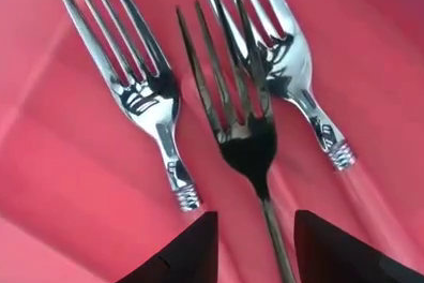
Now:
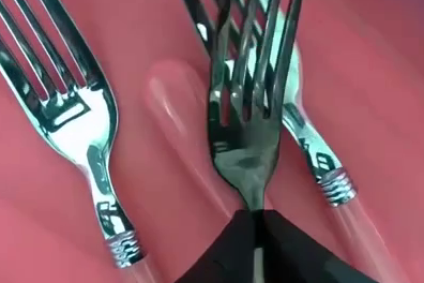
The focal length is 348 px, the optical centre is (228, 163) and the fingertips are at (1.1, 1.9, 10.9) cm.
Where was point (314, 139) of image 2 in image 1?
[323, 117]
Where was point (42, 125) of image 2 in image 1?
[125, 107]
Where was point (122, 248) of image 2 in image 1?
[185, 197]
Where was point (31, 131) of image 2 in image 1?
[118, 111]
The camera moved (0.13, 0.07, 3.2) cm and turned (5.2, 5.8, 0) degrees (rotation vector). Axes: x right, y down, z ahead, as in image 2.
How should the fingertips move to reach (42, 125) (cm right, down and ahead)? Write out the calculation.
In image 1: (125, 107)
Lens distortion: small
With the camera's turn undone = (125, 107) rotated by (-5.2, -5.8, 0) degrees = (87, 138)
Disparity in x = 87 - 42 = 45 px
Pixels from centre = 87 - 228 = -141 px
Depth = (focal length * move right - pixels from centre * move ahead) / disparity = (348 * 0.13 - (-141) * 3.2) / 45 = (45.24 - (-451.2)) / 45 = 496.44 / 45 = 11.0 cm
Right of the camera = (x - centre x) * depth / focal length = (42 - 228) * 11.0 / 348 = -5.9 cm
Down from the camera = (y - centre y) * depth / focal length = (125 - 163) * 11.0 / 348 = -1.2 cm
Offset = (right, down, depth) - fingertips = (-5.9, -1.2, 11.0) - (1.1, 1.9, 10.9) = (-7.0, -3.1, 0.1) cm
Between the fingers? no
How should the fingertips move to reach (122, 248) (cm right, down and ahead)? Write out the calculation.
In image 1: (185, 197)
Lens distortion: small
With the camera's turn undone = (185, 197) rotated by (-5.2, -5.8, 0) degrees = (148, 230)
Disparity in x = 148 - 122 = 26 px
Pixels from centre = 148 - 228 = -80 px
Depth = (focal length * move right - pixels from centre * move ahead) / disparity = (348 * 0.13 - (-80) * 3.2) / 26 = (45.24 - (-256)) / 26 = 301.24 / 26 = 11.6 cm
Right of the camera = (x - centre x) * depth / focal length = (122 - 228) * 11.6 / 348 = -3.5 cm
Down from the camera = (y - centre y) * depth / focal length = (248 - 163) * 11.6 / 348 = 2.8 cm
Offset = (right, down, depth) - fingertips = (-3.5, 2.8, 11.6) - (1.1, 1.9, 10.9) = (-4.6, 0.9, 0.7) cm
Between the fingers? maybe
